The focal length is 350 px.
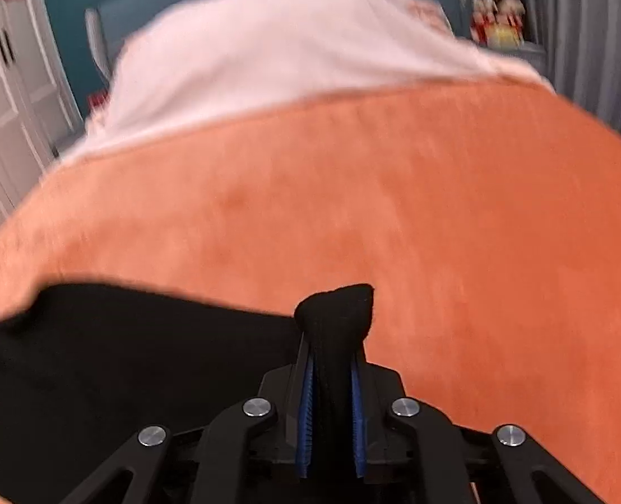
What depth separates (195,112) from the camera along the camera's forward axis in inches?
36.54

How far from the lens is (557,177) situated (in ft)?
1.483

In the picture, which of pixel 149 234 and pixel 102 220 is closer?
pixel 149 234

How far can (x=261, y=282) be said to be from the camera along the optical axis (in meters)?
0.407

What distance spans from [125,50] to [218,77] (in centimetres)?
71.9

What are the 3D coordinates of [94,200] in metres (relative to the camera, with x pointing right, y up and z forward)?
(-0.534, 0.127, 0.723)

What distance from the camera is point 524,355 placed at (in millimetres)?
263

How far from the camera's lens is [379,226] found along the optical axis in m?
0.441

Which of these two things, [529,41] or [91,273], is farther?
[529,41]

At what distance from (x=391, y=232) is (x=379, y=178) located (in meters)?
0.135

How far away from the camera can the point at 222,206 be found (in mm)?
556

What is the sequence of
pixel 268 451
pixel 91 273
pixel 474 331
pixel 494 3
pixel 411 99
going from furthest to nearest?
1. pixel 494 3
2. pixel 411 99
3. pixel 91 273
4. pixel 474 331
5. pixel 268 451

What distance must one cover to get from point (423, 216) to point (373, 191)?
9.4cm

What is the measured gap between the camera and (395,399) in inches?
3.22

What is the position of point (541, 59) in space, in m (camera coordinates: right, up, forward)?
(1.123, 0.965, 1.217)

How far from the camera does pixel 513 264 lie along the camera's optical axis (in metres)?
0.346

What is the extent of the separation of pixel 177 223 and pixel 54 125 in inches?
72.66

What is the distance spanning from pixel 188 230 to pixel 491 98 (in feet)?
2.584

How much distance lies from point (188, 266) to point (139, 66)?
995 mm

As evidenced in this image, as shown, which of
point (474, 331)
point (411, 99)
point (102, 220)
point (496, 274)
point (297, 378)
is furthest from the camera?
point (411, 99)

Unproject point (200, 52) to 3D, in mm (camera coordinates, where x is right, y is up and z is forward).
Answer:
(-338, 595, 875)

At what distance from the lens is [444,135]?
614 mm

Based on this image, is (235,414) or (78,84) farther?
(78,84)
